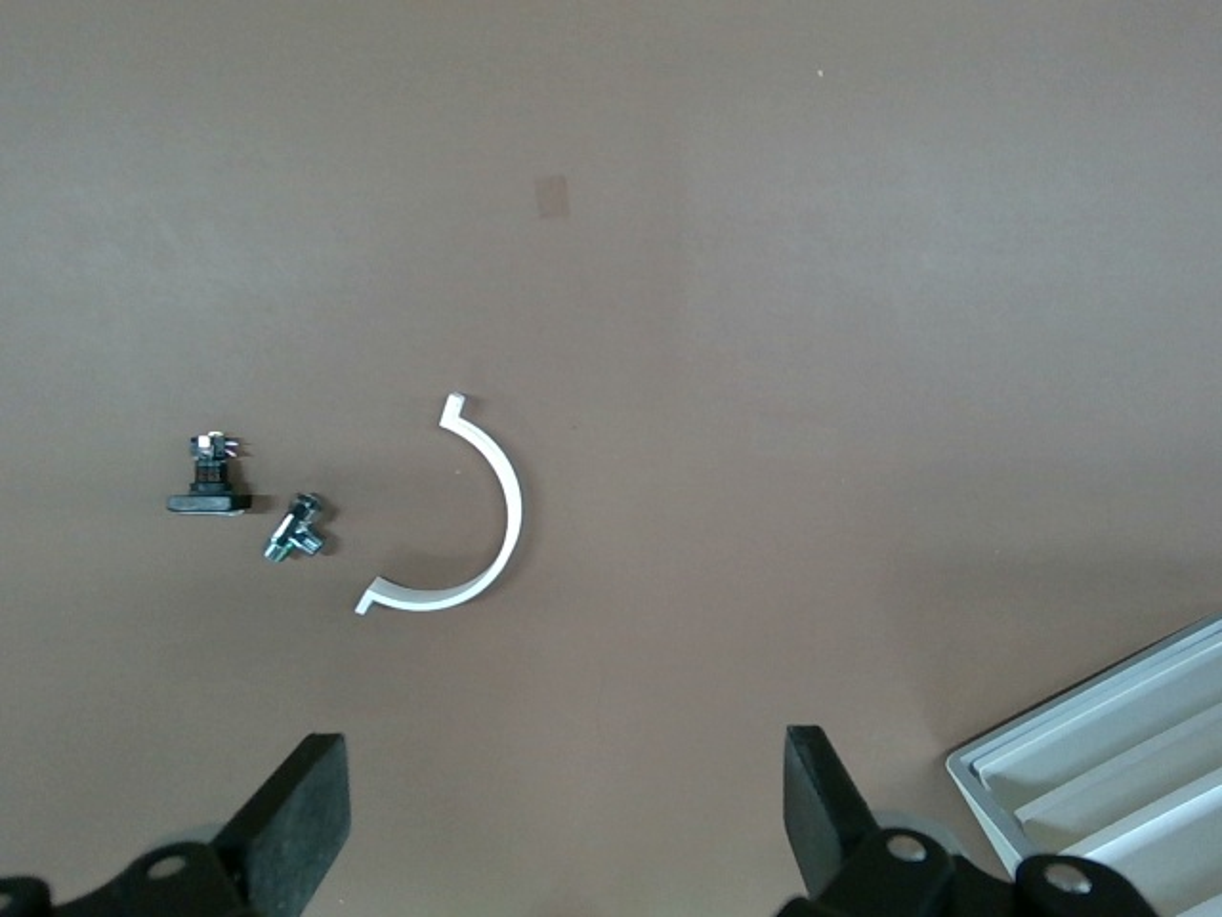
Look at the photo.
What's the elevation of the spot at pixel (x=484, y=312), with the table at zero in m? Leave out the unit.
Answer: 0.000
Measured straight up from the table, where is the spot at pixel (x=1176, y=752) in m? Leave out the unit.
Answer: 0.092
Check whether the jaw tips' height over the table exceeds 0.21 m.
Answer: yes
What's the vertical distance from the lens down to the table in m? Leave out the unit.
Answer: 0.582
